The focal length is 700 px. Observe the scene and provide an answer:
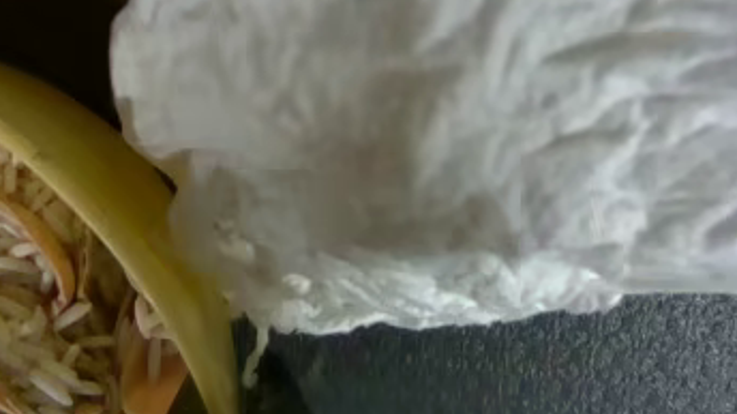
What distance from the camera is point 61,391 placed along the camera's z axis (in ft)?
0.32

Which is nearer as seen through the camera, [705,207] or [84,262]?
[705,207]

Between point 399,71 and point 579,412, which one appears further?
point 579,412

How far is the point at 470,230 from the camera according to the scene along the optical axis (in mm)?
54

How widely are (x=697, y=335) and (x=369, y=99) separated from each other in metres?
0.09

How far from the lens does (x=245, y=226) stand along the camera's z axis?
0.06m

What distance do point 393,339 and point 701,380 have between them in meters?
0.05

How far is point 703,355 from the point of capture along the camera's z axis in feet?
0.41

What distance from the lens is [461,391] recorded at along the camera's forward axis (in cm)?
12.6

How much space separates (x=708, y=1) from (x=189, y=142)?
39 mm

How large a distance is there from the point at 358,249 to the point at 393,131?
0.039ft

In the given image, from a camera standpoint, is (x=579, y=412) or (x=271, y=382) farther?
(x=579, y=412)

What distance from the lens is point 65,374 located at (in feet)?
0.31

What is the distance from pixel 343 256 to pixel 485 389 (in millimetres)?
75

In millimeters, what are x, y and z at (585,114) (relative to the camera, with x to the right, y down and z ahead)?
(14, -6, 48)

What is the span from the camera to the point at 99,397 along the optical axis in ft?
0.32

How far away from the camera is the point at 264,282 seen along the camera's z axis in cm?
6.8

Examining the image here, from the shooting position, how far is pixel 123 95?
5.8 cm

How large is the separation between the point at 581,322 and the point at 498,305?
0.06 meters

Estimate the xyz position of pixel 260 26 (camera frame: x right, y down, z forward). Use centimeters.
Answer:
(-0.8, -1.3, 5.0)

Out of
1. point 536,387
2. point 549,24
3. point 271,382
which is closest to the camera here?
point 549,24

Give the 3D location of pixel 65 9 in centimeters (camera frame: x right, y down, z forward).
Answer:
(-3.6, -2.3, 7.6)

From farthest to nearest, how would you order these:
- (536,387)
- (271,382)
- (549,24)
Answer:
1. (536,387)
2. (271,382)
3. (549,24)
